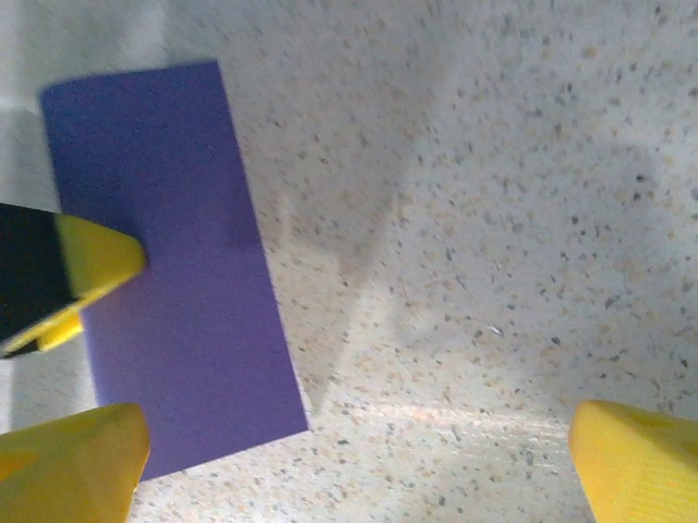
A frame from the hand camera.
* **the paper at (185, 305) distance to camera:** 198 mm
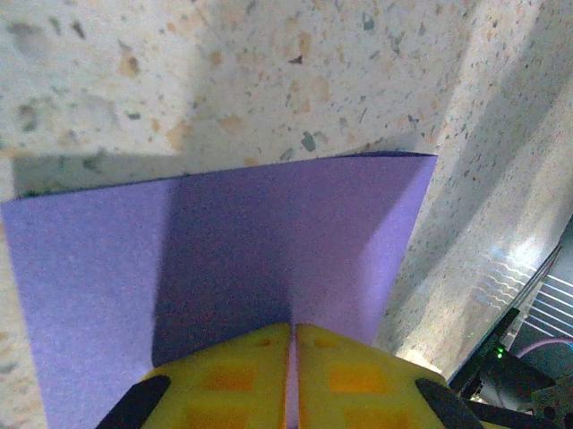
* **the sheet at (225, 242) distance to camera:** 64 mm
